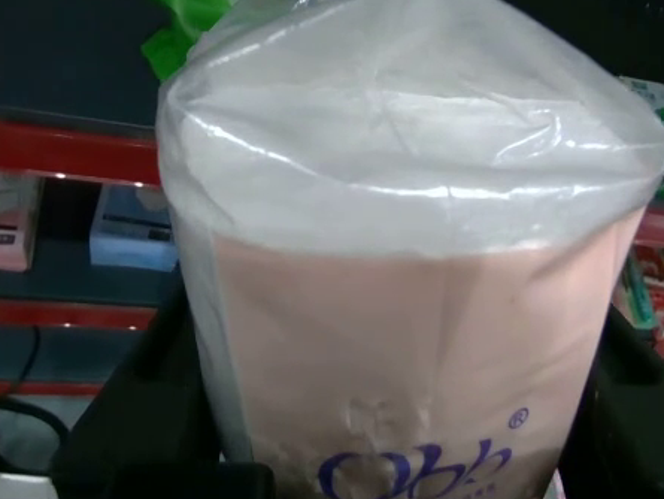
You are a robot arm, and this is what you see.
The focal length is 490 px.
The z-distance from the camera to pixel <87, 193> is 74.8 cm.
Comparing pixel <24, 109> and pixel <96, 259>, the smaller distance from the camera belongs to pixel <24, 109>.
Looking through the camera, pixel <133, 269> is about 73.1 cm away.
Comparing how far pixel <35, 8> and pixel <35, 271> are from the camera, the nearer is pixel <35, 8>.
Pixel <570, 32> and pixel <133, 269> sit about 64.8 cm from each other.
From pixel <96, 259> to pixel <87, 193> it is 10.8 cm.
